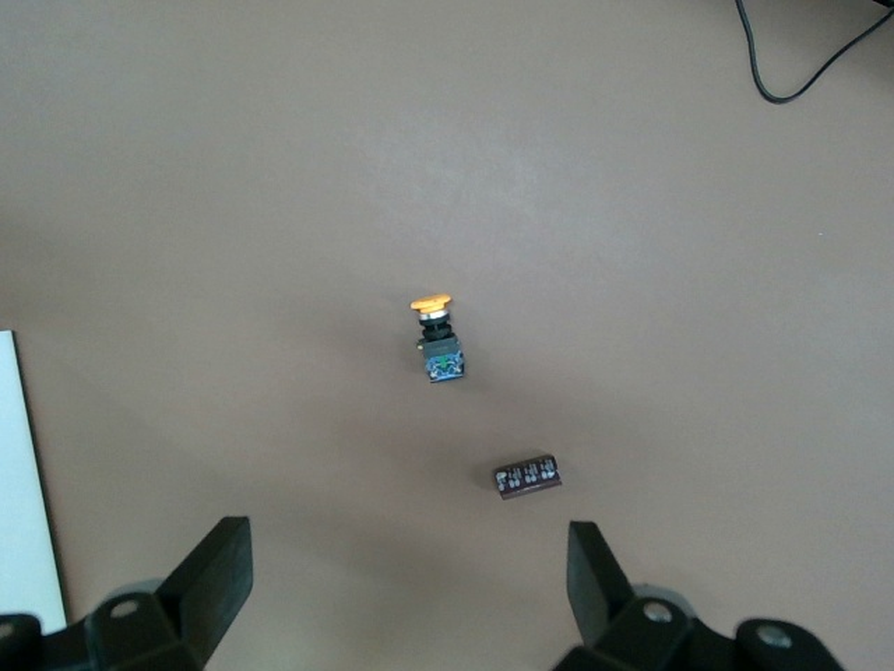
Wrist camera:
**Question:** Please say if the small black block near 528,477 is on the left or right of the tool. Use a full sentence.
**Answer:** To line up with the small black block near 528,477, the gripper must shift right.

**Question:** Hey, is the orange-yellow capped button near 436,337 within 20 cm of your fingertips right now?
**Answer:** No

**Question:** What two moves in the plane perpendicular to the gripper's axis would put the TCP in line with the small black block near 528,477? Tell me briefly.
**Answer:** You'd move 0.091 m right and 0.121 m down.

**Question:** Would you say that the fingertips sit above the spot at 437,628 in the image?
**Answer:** Yes.

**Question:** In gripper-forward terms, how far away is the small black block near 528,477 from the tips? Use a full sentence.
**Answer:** The forward distance from the fingertips along the gripper's pointing direction to the small black block near 528,477 is 0.358 m.

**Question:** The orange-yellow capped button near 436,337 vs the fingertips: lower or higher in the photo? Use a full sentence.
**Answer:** The orange-yellow capped button near 436,337 is higher in the photo.

